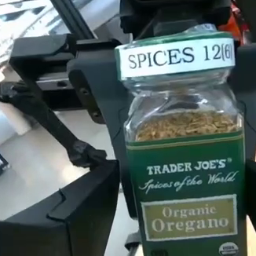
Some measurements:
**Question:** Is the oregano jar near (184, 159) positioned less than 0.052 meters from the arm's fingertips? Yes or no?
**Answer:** yes

